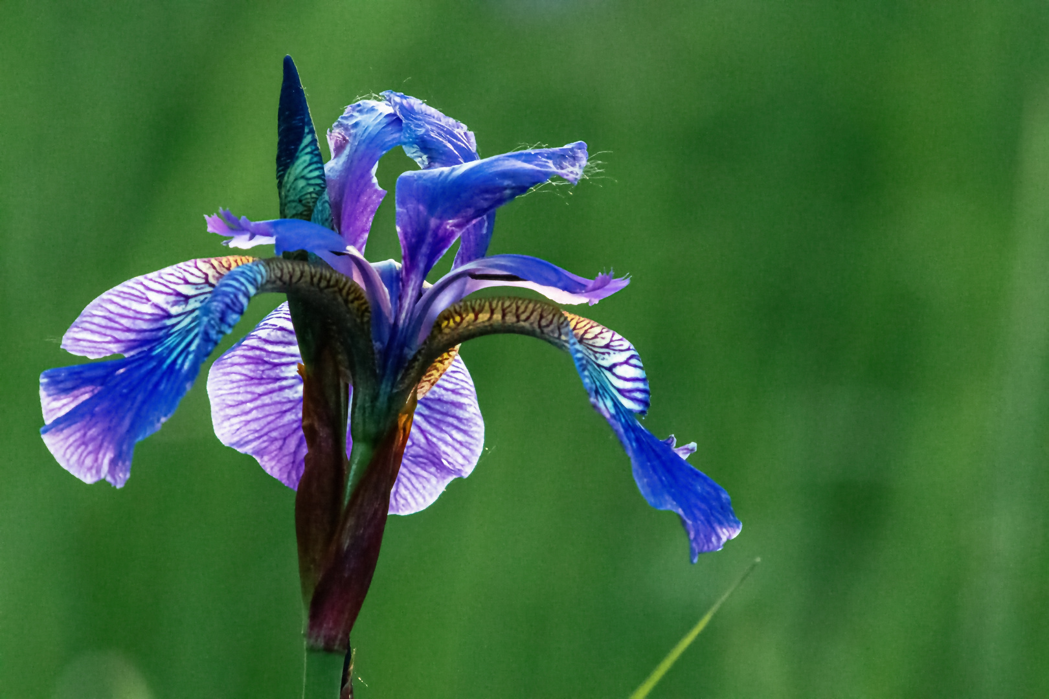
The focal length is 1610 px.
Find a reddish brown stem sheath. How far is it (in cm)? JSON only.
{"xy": [320, 468], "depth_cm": 18.6}
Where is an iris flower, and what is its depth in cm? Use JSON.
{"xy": [355, 346], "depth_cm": 19.1}
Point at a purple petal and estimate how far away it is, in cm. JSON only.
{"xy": [277, 416], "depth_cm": 21.8}
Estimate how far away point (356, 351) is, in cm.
19.1
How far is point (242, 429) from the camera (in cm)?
21.7
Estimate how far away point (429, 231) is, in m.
0.205
